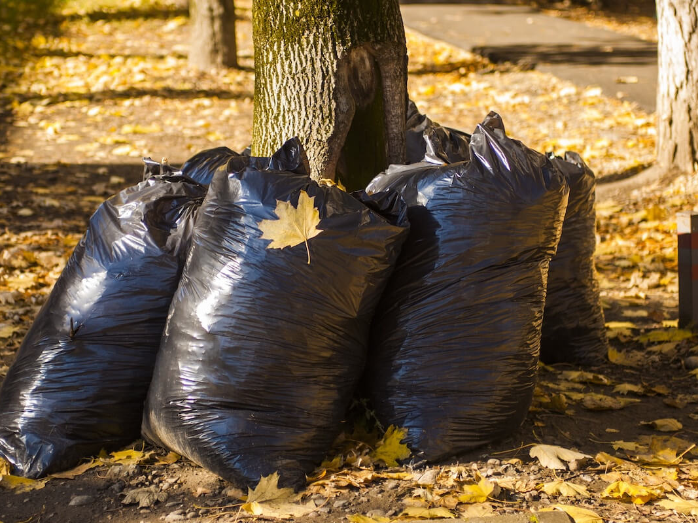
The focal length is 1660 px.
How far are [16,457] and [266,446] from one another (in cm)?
88

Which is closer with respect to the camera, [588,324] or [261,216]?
[261,216]

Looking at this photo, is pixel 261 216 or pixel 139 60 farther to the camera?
pixel 139 60

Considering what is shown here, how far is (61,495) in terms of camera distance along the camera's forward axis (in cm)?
473

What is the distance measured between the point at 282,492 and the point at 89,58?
19.2 m

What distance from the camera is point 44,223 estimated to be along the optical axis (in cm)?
1079

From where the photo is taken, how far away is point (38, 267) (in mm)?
9320

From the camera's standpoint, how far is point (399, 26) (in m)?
6.20

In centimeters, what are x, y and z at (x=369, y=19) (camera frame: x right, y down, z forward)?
(7, -86, 593)

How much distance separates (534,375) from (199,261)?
120 cm

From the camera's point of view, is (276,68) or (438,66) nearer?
(276,68)

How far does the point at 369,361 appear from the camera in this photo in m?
5.19

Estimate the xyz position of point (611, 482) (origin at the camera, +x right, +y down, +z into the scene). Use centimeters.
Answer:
(75, 63, 473)

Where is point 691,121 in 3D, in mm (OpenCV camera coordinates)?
(2354, -963, 11445)

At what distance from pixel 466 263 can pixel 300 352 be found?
2.08ft

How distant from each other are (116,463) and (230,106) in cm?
1277

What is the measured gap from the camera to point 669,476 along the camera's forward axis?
4.77 metres

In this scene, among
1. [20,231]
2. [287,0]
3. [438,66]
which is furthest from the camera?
[438,66]

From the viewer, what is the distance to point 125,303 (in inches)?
203

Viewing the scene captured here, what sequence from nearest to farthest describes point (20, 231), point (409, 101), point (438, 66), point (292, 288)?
1. point (292, 288)
2. point (409, 101)
3. point (20, 231)
4. point (438, 66)

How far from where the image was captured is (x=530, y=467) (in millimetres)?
4939

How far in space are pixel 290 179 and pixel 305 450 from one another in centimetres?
77

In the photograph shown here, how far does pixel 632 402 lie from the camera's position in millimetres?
6073
